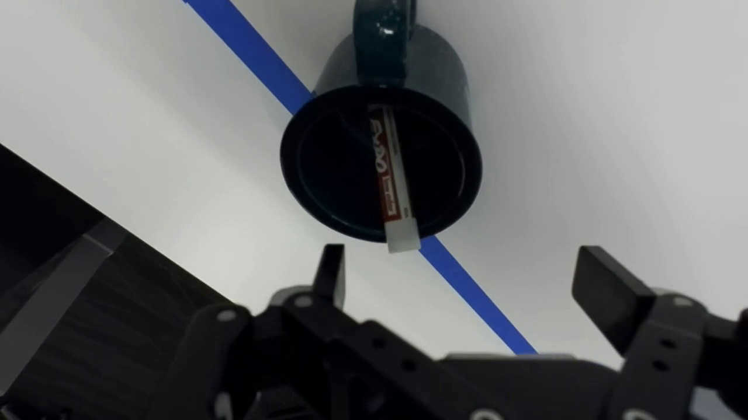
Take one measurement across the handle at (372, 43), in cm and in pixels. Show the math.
True span: about 2.4 cm
Edges: (353, 43), (407, 43)
Span in the image = 407 - 353 = 54 px
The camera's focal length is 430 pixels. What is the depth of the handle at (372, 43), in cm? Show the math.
Distance from the camera = focal length * true span / span in the image = 430 * 2.4 / 54 = 19.1 cm
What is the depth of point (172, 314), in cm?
228.6
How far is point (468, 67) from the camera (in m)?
0.28
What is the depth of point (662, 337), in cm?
9.3
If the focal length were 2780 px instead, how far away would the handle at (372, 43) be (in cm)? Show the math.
Distance from the camera = focal length * true span / span in the image = 2780 * 2.4 / 54 = 123.6 cm
